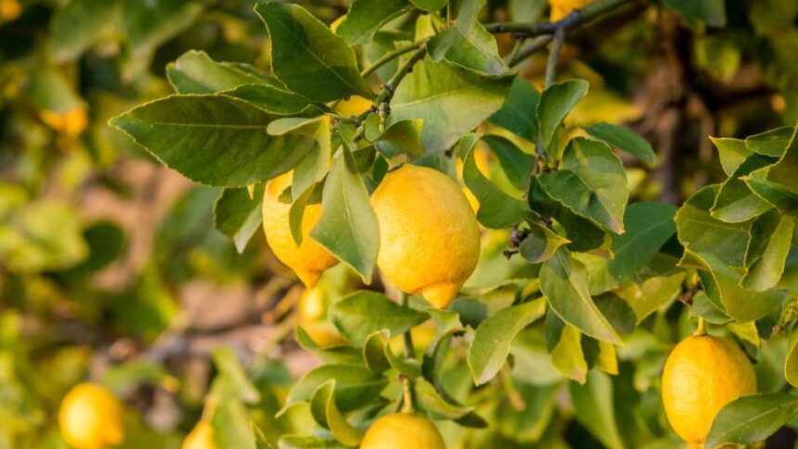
Tell which of the ripe lemon located at (425, 232) and the green leaf located at (213, 139) is physically bigger. Answer: The green leaf.
Give the depth of the ripe lemon located at (425, 232) relative to the camera. (Unit: centimetres) Answer: About 76.0 cm.
Jaw opening for the green leaf located at (213, 139)? (Unit: centimetres) Answer: About 5.1 cm.
distance from the green leaf located at (213, 139) to the ripe lemon located at (425, 232)? (Unit: centimetres) Answer: About 13.3 cm.
The ripe lemon located at (425, 232) width? (Unit: centimetres) Answer: About 5.8 cm.
